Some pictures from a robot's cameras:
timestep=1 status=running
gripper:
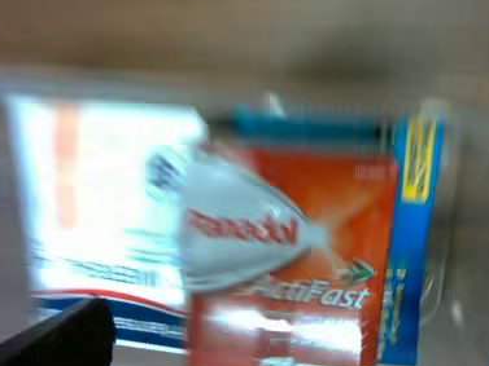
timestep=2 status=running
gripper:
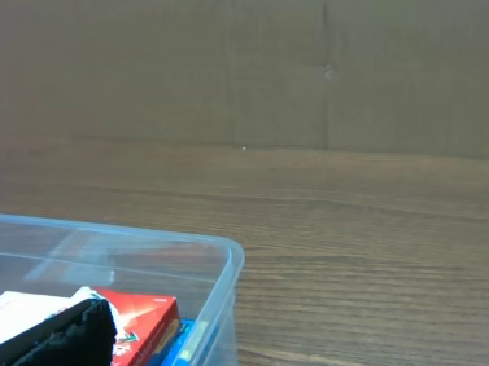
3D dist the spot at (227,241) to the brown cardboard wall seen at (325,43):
39 centimeters
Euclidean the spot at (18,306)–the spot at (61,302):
3 centimeters
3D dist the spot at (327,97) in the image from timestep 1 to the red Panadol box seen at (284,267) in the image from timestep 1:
9 centimeters
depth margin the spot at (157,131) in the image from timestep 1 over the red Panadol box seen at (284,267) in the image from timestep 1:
2 centimeters
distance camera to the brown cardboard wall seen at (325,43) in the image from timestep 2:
57 centimeters
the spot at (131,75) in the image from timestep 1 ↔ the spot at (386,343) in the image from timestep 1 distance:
17 centimeters
